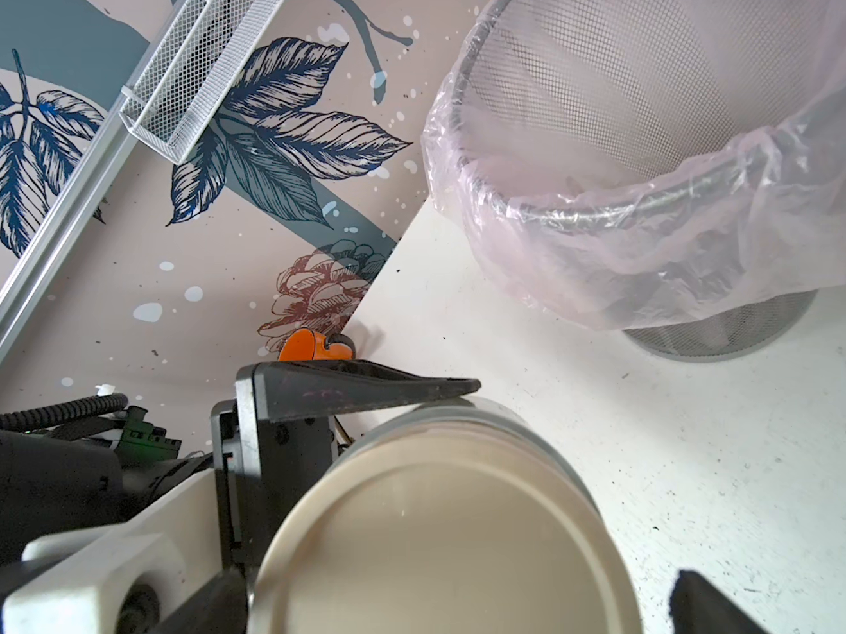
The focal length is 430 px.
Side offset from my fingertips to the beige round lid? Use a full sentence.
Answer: The arm's lateral step to align the jaws with the beige round lid is 0.002 meters to the left.
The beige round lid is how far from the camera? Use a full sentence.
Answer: The beige round lid lies at roughly 0.090 meters from the camera.
